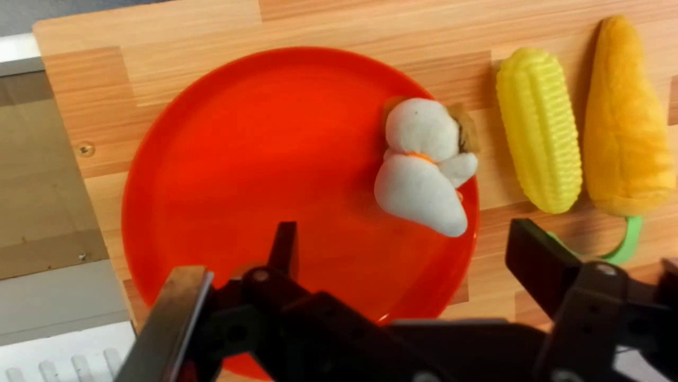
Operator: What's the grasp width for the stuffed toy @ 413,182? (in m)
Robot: 0.048 m
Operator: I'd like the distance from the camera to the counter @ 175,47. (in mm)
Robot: 198 mm
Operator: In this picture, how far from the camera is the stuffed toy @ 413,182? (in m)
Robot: 0.192 m
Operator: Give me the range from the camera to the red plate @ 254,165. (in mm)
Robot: 212 mm
